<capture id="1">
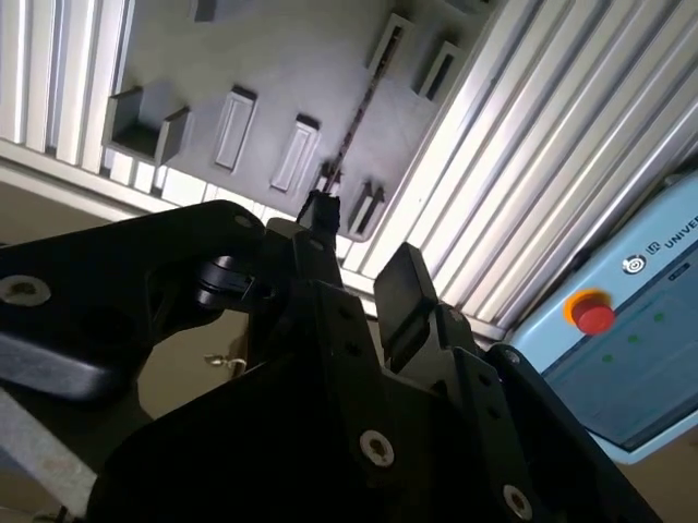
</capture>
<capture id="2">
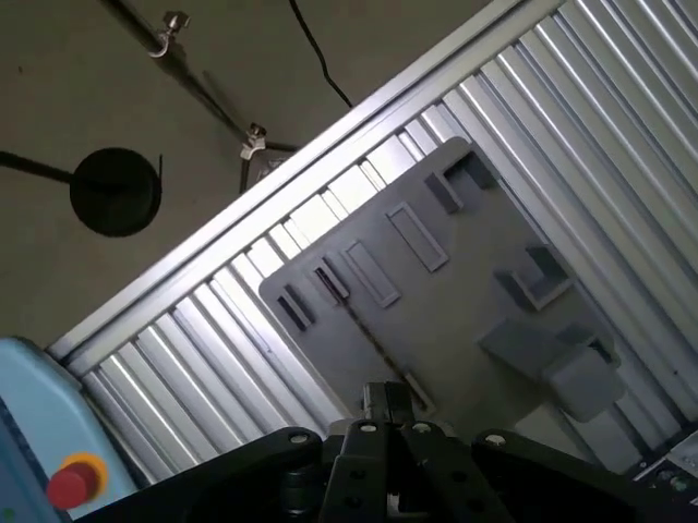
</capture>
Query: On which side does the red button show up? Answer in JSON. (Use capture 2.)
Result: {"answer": "left"}
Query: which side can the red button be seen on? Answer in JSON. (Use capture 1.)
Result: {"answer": "right"}
